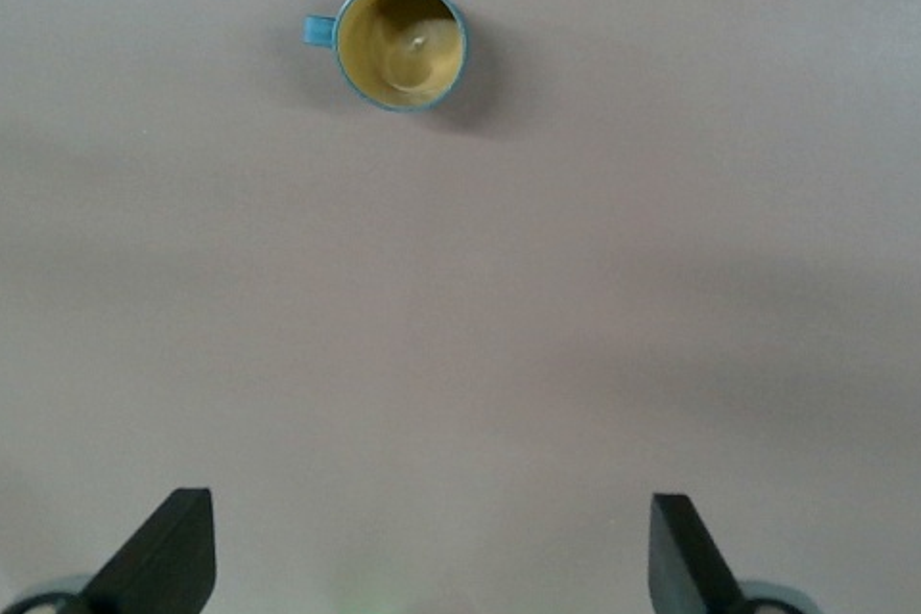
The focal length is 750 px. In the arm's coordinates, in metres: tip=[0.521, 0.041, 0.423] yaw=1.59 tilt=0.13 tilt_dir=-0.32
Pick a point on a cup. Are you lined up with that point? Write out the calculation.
Cup: at (401, 45)
Going straight down, the gripper lands at: (492, 185)
Gap right in the image ≈ -0.067 m
Gap up in the image ≈ 0.107 m
Image right, in the arm's axes = (cos(yaw), sin(yaw)) = (cos(1.59), sin(1.59)) = (-0.019, 1.000)
Image up, in the arm's axes = (-sin(yaw), cos(yaw)) = (-1.000, -0.019)
Move = gap right * image right + gap up * image up = -0.067 * (-0.019, 1.000) + 0.107 * (-1.000, -0.019) = (-0.106, -0.069) m
Goal = tip + move = (0.521, 0.041) + (-0.106, -0.069) = (0.415, -0.028) m
Distance to move = sqrt((-0.106)^2 + (-0.069)^2) = 0.126 m
Lined up (within 0.02 m)? 0.126 >= 0.02, so no
